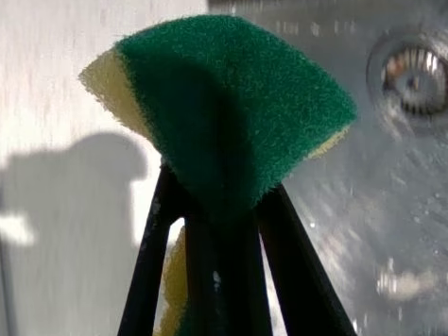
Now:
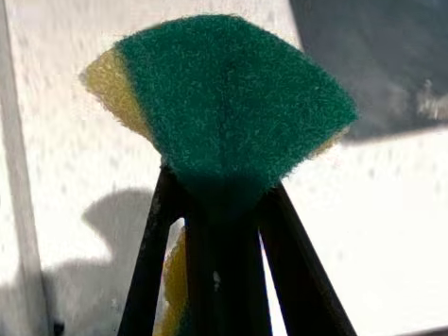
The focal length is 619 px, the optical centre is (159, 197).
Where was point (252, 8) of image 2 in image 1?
hidden
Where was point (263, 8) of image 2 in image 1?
hidden
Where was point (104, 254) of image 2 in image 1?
out of view
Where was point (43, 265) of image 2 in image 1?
out of view
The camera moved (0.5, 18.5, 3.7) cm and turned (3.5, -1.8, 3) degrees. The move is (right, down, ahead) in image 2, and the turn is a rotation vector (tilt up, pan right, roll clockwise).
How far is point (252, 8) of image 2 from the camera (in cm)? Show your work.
Same point in image 1: hidden, so can't triangulate
Depth by eye ≈ 30.6 cm
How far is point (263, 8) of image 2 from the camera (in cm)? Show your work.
Same point in image 1: hidden, so can't triangulate
Depth by eye ≈ 30.7 cm
